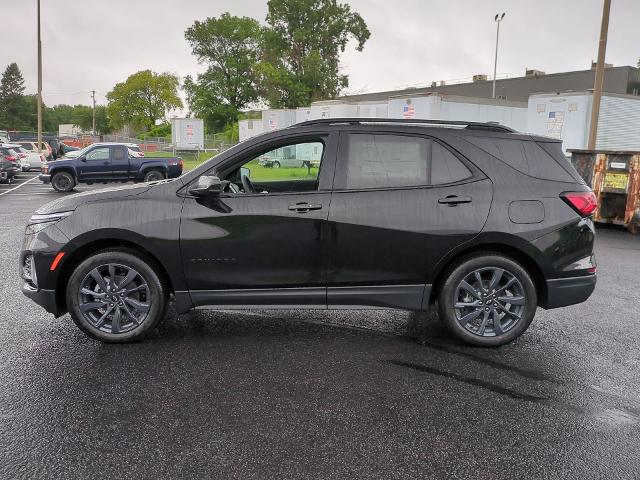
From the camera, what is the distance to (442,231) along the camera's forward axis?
14.6ft

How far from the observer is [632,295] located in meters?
6.45

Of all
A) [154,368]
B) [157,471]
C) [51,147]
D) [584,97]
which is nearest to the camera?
[157,471]

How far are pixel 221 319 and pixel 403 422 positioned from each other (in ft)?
8.17

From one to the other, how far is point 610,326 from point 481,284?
166 cm

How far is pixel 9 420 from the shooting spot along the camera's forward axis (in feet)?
10.8

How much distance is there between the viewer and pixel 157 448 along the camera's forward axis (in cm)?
301

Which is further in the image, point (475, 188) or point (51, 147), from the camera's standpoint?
point (51, 147)

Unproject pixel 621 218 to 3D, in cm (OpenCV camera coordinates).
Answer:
(643, -46, 1194)

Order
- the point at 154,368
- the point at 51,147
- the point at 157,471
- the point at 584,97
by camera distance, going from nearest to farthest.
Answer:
1. the point at 157,471
2. the point at 154,368
3. the point at 584,97
4. the point at 51,147

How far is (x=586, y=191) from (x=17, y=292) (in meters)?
5.85

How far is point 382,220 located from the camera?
4.44 m

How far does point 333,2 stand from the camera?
2749 inches

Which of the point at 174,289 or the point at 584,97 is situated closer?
the point at 174,289

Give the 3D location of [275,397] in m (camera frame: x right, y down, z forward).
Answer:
(-0.29, 1.02, 3.64)

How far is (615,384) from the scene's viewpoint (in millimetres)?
3926

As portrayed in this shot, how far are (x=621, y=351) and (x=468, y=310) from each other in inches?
51.1

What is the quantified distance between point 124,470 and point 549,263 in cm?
343

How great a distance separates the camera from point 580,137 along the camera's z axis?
18.0m

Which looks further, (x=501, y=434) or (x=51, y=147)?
(x=51, y=147)

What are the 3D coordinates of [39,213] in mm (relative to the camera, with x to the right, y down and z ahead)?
(-2315, -219, 4617)

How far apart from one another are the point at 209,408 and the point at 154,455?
1.86 feet

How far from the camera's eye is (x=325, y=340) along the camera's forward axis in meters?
4.75
